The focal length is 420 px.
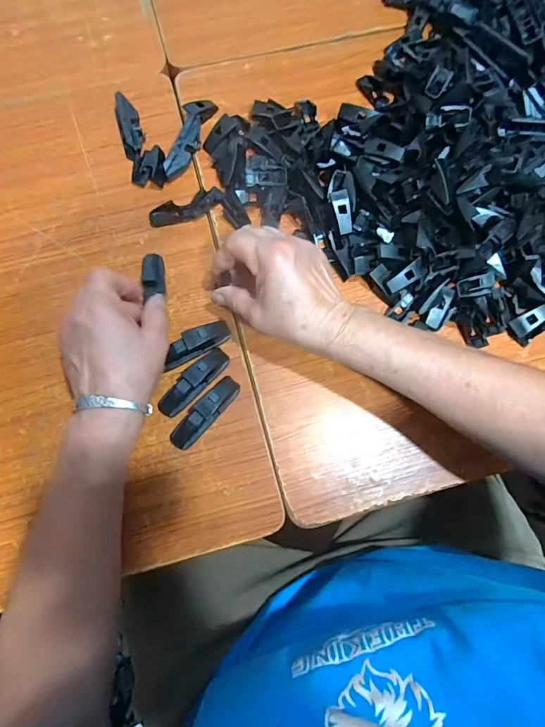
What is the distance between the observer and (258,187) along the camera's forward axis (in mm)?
427

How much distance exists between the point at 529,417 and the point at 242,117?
40.6cm

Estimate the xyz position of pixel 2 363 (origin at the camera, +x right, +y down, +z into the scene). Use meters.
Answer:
(-0.255, 0.000, 0.393)

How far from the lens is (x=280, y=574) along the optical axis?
0.444 metres

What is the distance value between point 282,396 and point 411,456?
0.127m

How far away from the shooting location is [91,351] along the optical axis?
309mm

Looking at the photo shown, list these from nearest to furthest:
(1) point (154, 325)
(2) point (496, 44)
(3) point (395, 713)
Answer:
(3) point (395, 713), (1) point (154, 325), (2) point (496, 44)

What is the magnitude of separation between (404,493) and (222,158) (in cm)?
37.1

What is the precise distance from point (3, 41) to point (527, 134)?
0.592m

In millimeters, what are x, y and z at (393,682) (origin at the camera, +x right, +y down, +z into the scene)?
(67, 176, 230)

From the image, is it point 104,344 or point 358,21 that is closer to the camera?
point 104,344

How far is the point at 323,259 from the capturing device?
1.142 ft

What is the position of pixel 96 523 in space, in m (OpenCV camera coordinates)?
(-0.123, 0.111, 0.291)

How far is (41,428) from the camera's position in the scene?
376 mm

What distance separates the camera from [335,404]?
0.383 metres

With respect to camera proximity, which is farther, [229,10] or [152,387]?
[229,10]

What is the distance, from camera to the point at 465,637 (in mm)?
231

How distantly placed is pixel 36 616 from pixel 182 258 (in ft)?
1.019

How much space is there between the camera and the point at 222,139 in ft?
1.440

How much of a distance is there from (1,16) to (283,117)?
1.193 feet

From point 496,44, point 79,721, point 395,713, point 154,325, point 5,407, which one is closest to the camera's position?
point 395,713

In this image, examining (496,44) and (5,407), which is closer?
(5,407)

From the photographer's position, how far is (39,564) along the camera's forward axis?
0.271 m
